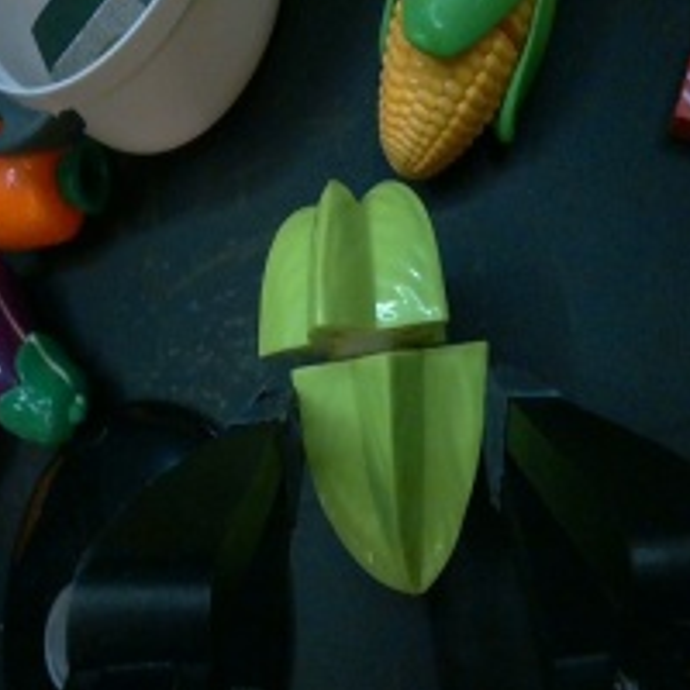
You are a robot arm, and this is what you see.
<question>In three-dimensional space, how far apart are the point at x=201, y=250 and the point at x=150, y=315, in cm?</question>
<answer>2.9cm</answer>
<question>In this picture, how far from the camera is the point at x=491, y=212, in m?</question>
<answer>0.170m</answer>
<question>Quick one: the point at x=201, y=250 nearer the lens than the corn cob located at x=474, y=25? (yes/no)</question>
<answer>no</answer>
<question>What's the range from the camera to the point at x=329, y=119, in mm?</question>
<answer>194mm</answer>
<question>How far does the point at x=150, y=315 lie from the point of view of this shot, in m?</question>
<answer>0.215m</answer>
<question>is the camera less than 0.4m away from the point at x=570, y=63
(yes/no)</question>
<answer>yes</answer>
